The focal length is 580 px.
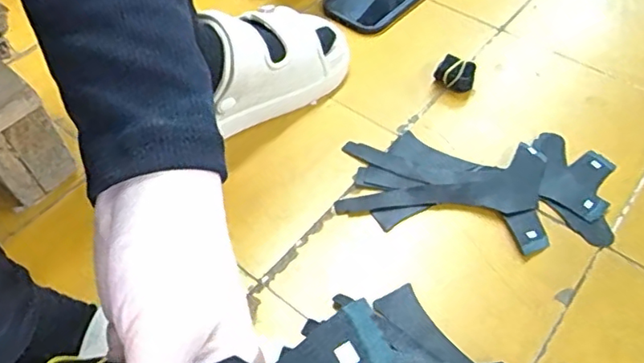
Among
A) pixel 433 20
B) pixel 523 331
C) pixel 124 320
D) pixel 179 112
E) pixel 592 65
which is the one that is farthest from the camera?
pixel 433 20

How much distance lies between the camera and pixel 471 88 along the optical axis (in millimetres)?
587

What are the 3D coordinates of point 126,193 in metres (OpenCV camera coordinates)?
(-0.072, 0.005, 0.213)

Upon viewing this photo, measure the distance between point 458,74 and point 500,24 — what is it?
0.124 metres

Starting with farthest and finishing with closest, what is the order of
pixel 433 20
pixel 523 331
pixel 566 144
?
1. pixel 433 20
2. pixel 566 144
3. pixel 523 331

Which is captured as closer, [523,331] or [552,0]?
[523,331]

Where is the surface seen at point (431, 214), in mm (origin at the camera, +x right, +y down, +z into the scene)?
(95, 28, 501)

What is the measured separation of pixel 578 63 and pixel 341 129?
26.2 cm

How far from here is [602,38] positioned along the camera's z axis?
62.4 cm

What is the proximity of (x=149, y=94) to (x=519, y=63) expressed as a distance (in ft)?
1.604

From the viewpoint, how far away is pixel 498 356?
41.9 cm

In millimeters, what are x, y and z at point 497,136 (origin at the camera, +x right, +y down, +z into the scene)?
(166, -43, 546)

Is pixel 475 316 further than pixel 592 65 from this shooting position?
No

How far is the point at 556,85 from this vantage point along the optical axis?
0.589m

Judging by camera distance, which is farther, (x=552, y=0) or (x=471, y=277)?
(x=552, y=0)

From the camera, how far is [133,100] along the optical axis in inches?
8.59

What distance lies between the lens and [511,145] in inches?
21.08

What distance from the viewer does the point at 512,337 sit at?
42.9 cm

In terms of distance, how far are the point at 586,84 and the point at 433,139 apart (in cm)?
17.4

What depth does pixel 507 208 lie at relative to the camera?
499 millimetres

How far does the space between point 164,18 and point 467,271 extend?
1.074 feet

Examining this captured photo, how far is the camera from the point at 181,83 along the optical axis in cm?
22.5
